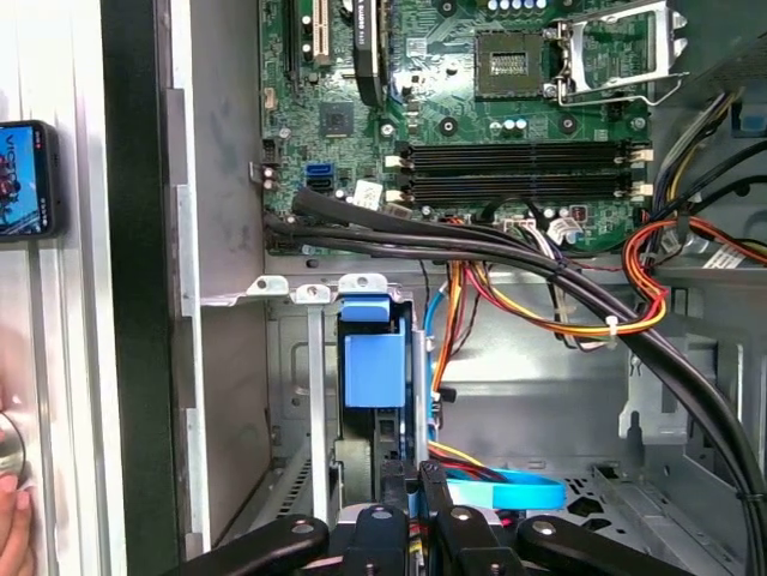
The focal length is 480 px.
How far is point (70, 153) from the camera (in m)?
0.33
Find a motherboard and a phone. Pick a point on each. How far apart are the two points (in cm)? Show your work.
Motherboard: at (409, 108), depth ≈ 30.0 cm
Phone: at (30, 203), depth ≈ 32.0 cm
Difference in the image plane ≈ 26.3 cm
Depth difference = 32.0 - 30.0 = 2.0 cm
Distance = √(difference in the image plane² + depth difference²) = √(26.3² + 2.0²) = 26.4 cm
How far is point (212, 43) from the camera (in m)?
0.24
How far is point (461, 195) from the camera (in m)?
0.30
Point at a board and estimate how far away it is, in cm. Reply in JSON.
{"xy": [318, 120], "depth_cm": 30.5}
